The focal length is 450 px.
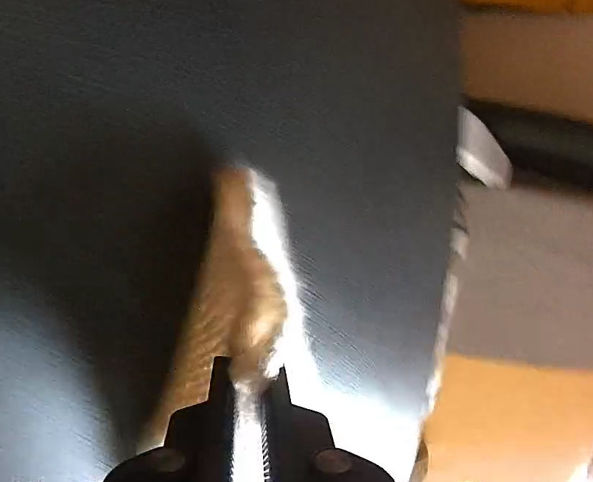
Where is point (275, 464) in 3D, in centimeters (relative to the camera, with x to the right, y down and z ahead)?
(-0.3, 4.3, 7.9)

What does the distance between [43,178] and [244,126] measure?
88 millimetres

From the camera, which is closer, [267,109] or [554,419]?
[267,109]

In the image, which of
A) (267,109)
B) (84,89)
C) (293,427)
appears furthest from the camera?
(267,109)

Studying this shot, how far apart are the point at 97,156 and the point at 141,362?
7.2cm

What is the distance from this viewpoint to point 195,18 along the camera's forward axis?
14.9cm

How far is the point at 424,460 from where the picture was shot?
892mm

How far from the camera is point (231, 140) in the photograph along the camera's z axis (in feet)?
0.568

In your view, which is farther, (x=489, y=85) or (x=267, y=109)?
(x=489, y=85)

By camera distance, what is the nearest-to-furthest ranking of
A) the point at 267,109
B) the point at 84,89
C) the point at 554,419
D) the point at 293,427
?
the point at 293,427 < the point at 84,89 < the point at 267,109 < the point at 554,419

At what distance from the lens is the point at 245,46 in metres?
0.173

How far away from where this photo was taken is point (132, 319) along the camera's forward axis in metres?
0.144

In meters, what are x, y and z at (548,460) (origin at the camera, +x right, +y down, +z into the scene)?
(0.586, 0.487, 0.825)

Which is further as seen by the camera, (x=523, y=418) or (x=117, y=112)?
(x=523, y=418)

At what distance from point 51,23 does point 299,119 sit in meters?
0.125

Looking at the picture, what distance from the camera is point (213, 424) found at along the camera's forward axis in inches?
3.48

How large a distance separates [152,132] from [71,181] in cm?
3.4

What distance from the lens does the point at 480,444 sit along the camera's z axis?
0.875 metres

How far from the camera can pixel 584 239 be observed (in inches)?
31.69

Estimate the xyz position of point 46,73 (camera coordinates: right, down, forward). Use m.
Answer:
(-0.069, -0.048, 0.107)

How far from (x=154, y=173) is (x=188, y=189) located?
17 mm

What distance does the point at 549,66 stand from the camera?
81.6 centimetres
